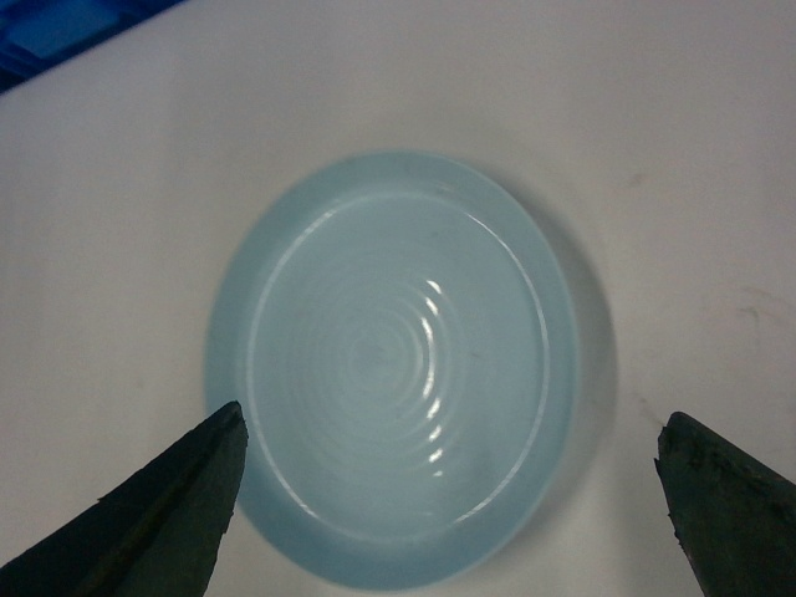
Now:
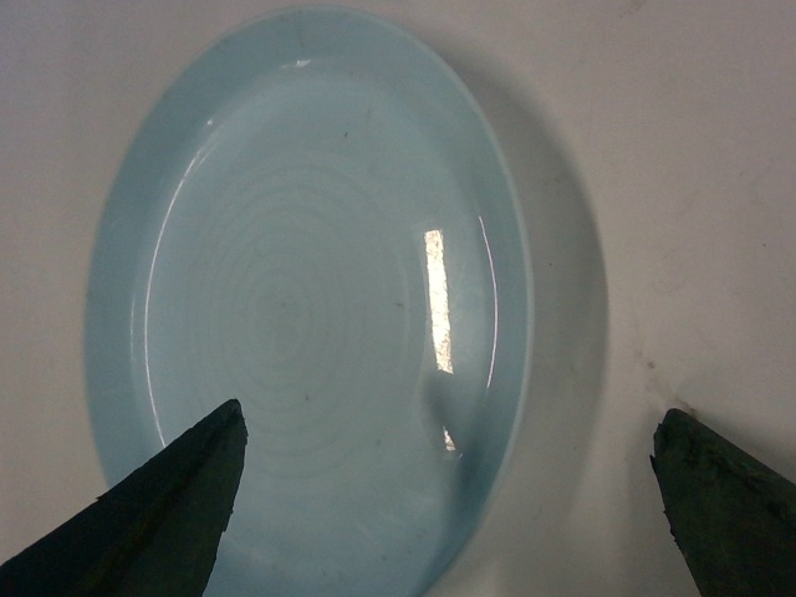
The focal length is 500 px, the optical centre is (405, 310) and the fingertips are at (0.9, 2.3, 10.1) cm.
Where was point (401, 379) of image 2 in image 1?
[474, 405]
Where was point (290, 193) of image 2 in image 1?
[387, 269]
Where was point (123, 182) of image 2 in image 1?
[242, 247]
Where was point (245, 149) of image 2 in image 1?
[349, 233]
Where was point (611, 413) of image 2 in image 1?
[618, 429]
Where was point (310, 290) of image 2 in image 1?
[401, 339]
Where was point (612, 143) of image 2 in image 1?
[620, 262]
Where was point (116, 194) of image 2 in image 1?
[235, 256]
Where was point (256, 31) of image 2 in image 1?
[373, 157]
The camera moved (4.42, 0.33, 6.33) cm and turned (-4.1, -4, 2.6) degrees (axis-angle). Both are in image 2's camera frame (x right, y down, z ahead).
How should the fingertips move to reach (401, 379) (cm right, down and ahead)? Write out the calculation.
Match in image 1: (474, 405)
Lens distortion: small
With the camera's turn undone = (474, 405) rotated by (4.1, 4, -2.6) degrees = (512, 365)
Shift in x = 512 - 401 = 111 px
Pixels from centre = 512 - 405 = 107 px
Depth = (focal length * move right - pixels from centre * move ahead) / shift = (500 * 4.42 - 107 * 6.33) / 111 = (2210 - 677.31) / 111 = 1532.69 / 111 = 13.8 cm
Right of the camera = (x - centre x) * depth / focal length = (401 - 405) * 13.8 / 500 = -0.1 cm
Down from the camera = (y - centre y) * depth / focal length = (379 - 310) * 13.8 / 500 = 1.9 cm
From the fingertips = (right, down, depth) - fingertips = (-0.1, 1.9, 13.8) - (0.9, 2.3, 10.1) = (-1.0, -0.4, 3.7) cm
Between the fingers? no
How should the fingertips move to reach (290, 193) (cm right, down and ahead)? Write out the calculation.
Match in image 1: (387, 269)
Lens distortion: small
With the camera's turn undone = (387, 269) rotated by (4.1, 4, -2.6) degrees = (419, 233)
Shift in x = 419 - 290 = 129 px
Pixels from centre = 419 - 405 = 14 px
Depth = (focal length * move right - pixels from centre * move ahead) / shift = (500 * 4.42 - 14 * 6.33) / 129 = (2210 - 88.62) / 129 = 2121.38 / 129 = 16.4 cm
Right of the camera = (x - centre x) * depth / focal length = (290 - 405) * 16.4 / 500 = -3.8 cm
Down from the camera = (y - centre y) * depth / focal length = (193 - 310) * 16.4 / 500 = -3.8 cm
From the fingertips = (right, down, depth) - fingertips = (-3.8, -3.8, 16.4) - (0.9, 2.3, 10.1) = (-4.7, -6.1, 6.3) cm
Between the fingers? no
